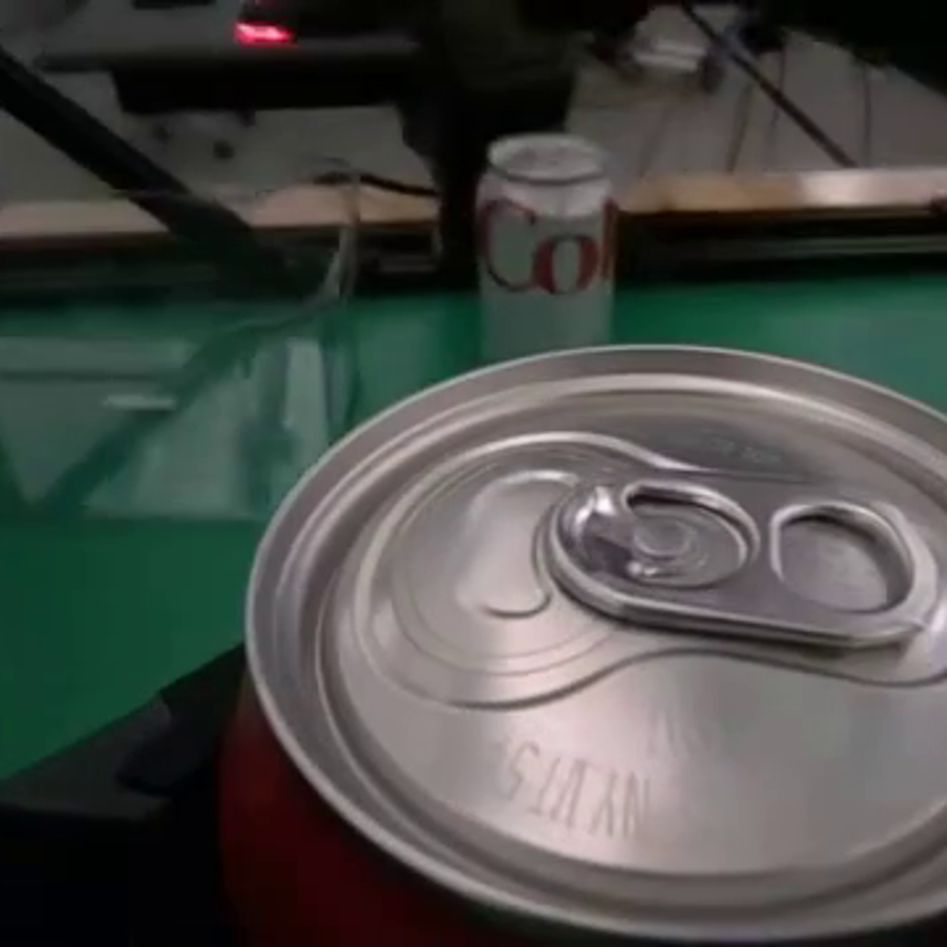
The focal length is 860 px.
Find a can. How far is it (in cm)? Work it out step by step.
Pixel: (545, 188)
Opposite edges: (480, 247), (614, 247)
Span in pixels = 614 - 480 = 134 px
Actual span ≈ 6.2 cm
Depth = focal length · actual span / span in pixels = 860 · 6.2 / 134 = 39.8 cm
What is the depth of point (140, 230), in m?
0.569
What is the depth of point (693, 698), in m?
0.061
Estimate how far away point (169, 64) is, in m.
0.757
